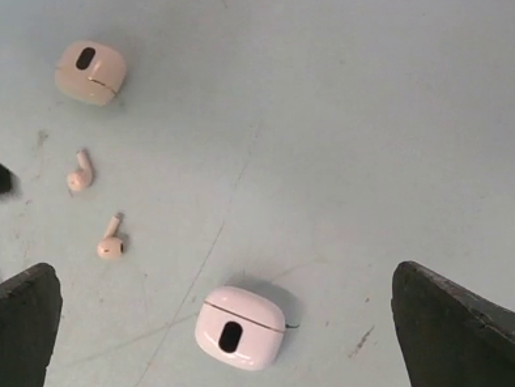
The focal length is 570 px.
### I need the width of the pink charging case at x=242, y=324. Round it.
5 cm

### Report the depth value at the pink charging case at x=242, y=324. Round it.
34 cm

### What's the distance to the tan earbud at x=111, y=246 from the camera position? Round it.
39 cm

